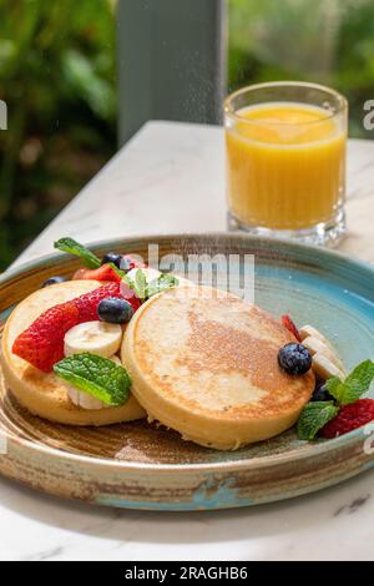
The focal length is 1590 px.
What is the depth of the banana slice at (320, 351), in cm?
81.3
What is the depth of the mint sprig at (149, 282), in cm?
84.2
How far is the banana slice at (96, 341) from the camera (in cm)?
79.8
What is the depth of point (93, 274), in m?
0.869
